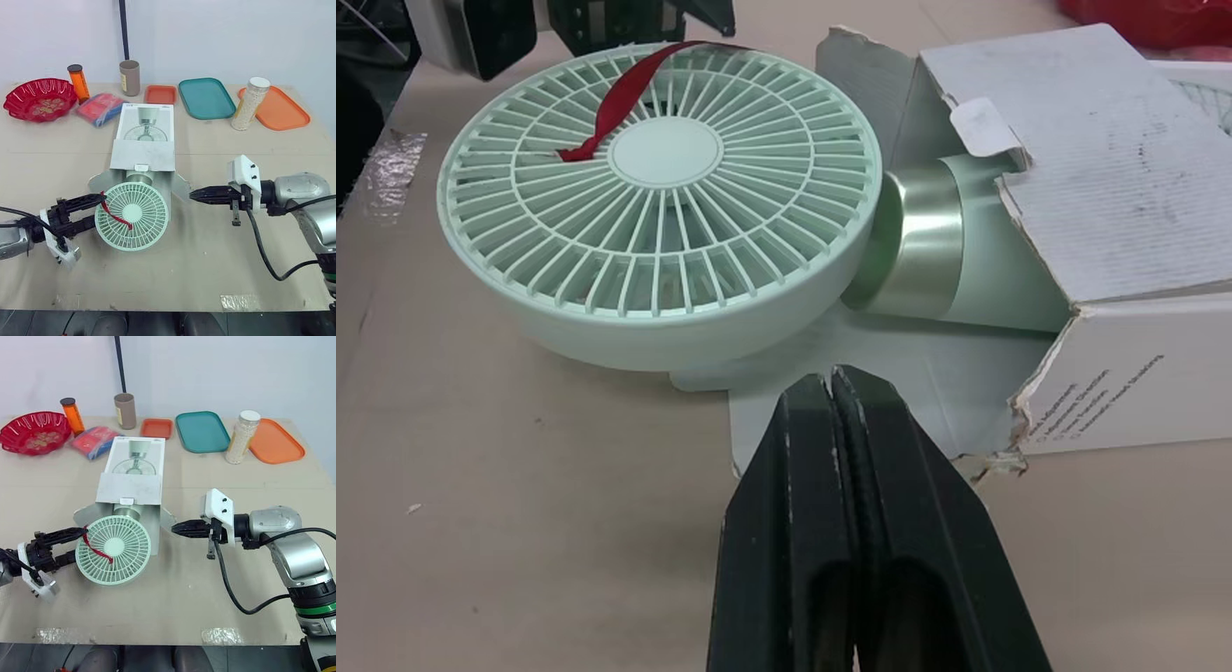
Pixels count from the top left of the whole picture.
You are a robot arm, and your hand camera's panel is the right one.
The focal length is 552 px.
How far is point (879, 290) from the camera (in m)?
0.204
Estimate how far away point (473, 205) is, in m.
0.163
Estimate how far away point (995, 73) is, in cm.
21.2
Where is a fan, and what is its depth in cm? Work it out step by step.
Position in the image: (665, 226)
Opposite edges: (437, 208), (875, 208)
Span in the image = 875 - 437 = 438 px
Physical span ≈ 13.2 cm
Depth = focal length * physical span / span in the image = 552 * 13.2 / 438 = 16.6 cm
